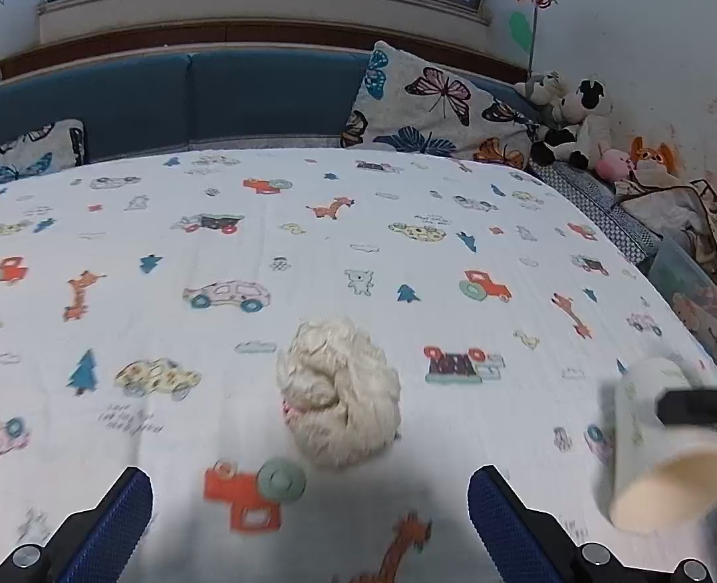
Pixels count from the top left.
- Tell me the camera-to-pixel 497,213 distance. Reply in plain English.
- Looks like 42.3 centimeters.
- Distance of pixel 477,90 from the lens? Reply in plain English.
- Somewhere near 112.5 centimeters.
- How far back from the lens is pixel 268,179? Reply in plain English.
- Maybe 38.0 centimeters.
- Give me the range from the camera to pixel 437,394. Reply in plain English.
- Estimated at 21.6 centimeters.
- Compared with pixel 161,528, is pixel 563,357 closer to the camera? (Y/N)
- N
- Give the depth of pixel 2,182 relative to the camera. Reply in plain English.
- It's 71.5 centimeters away.
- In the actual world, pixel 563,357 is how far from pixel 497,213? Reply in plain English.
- They're about 20.5 centimeters apart.
